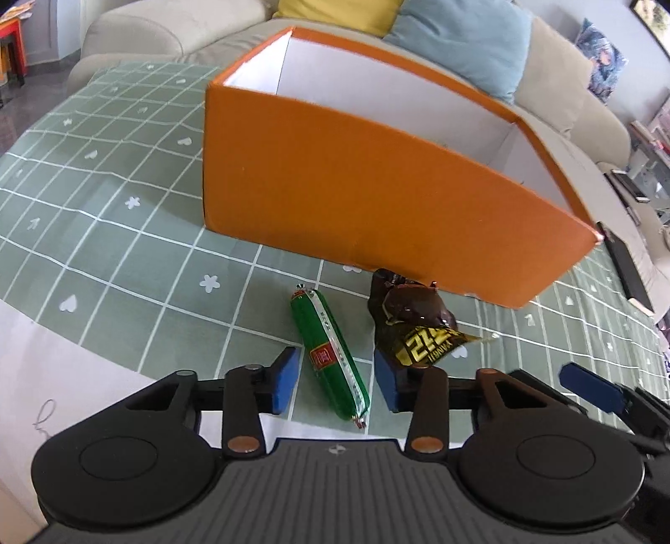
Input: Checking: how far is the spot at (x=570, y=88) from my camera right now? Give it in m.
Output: It's about 0.751 meters away.
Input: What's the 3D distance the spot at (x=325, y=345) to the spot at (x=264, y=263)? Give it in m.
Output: Somewhere around 0.080 meters.
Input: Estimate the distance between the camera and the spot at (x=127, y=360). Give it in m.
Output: That's 0.154 meters.
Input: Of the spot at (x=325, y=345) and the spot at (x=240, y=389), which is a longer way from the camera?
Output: I'd go with the spot at (x=325, y=345).
